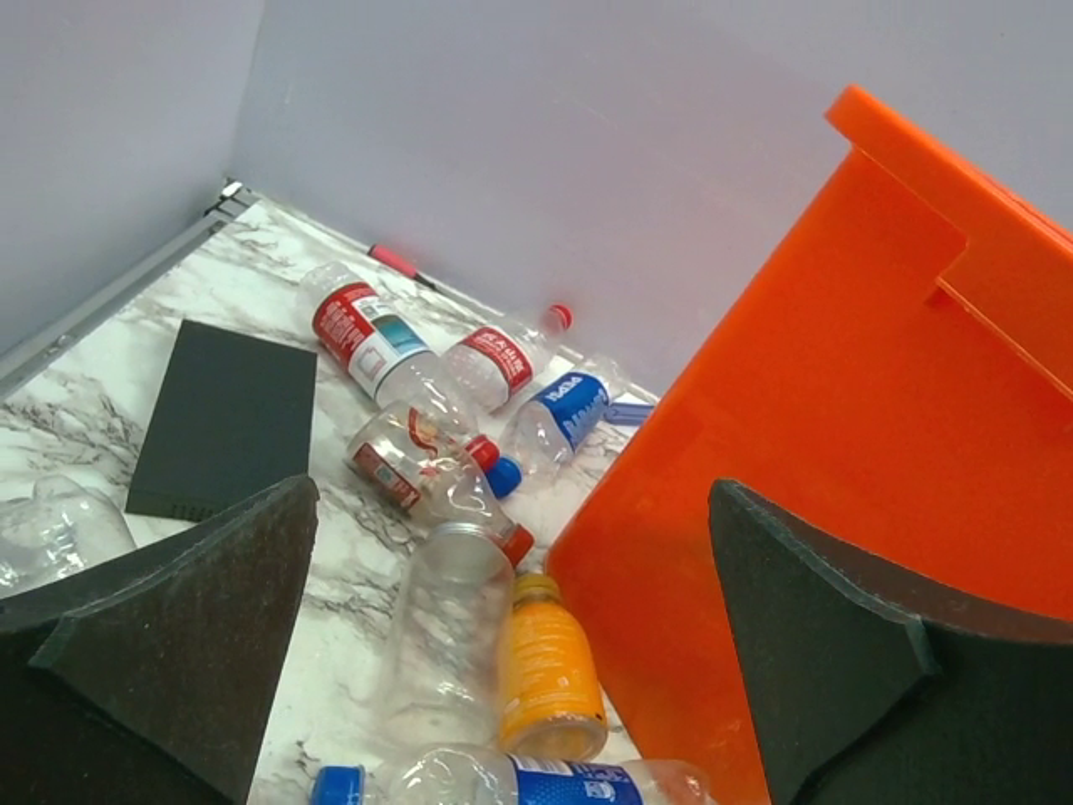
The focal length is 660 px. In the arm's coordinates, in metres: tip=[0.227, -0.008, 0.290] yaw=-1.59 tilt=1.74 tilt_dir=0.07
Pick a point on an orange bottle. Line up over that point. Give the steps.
Orange bottle: pixel (554, 696)
Spot straight below the gripper: below the picture
Error right in the picture ≈ 0.134 m
Error up in the picture ≈ 0.084 m
Picture right, in the arm's axes = (cos(yaw), sin(yaw)) = (cos(-1.59), sin(-1.59)) = (-0.019, -1.000)
Picture up, in the arm's axes = (-sin(yaw), cos(yaw)) = (1.000, -0.019)
Move = error right * picture right + error up * picture up = 0.134 * (-0.019, -1.000) + 0.084 * (1.000, -0.019) = (0.081, -0.136) m
Goal = tip + move = (0.227, -0.008) + (0.081, -0.136) = (0.308, -0.144) m
Distance to move = sqrt(0.081^2 + (-0.136)^2) = 0.158 m
Lined up before the move (within 0.02 m)? 0.158 >= 0.02, so no
